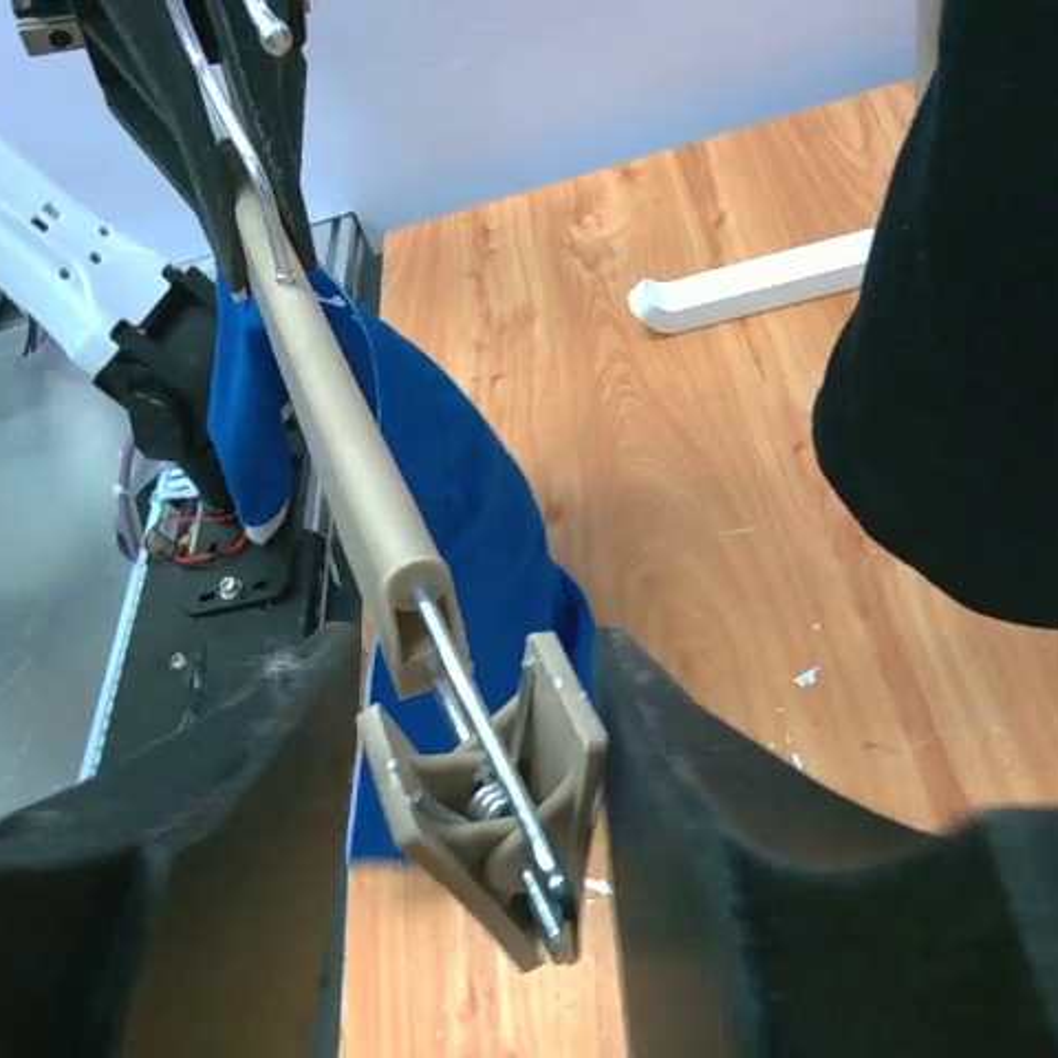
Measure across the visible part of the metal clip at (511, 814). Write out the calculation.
Physical size ≈ 4.0 cm
Opposite edges: (451, 676), (575, 958)
Apparent size = √((575 − 451)² + (958 − 676)²) = 308 px
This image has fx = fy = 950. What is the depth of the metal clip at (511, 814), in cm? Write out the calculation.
Distance from the camera = focal length × physical size ÷ apparent size = 950 × 4.0 ÷ 308 = 12.3 cm
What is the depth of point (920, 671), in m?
0.424
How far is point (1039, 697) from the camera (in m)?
0.401
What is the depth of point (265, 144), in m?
0.233
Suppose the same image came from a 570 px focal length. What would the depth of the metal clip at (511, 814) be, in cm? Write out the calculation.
Distance from the camera = focal length × physical size ÷ apparent size = 570 × 4.0 ÷ 308 = 7.4 cm
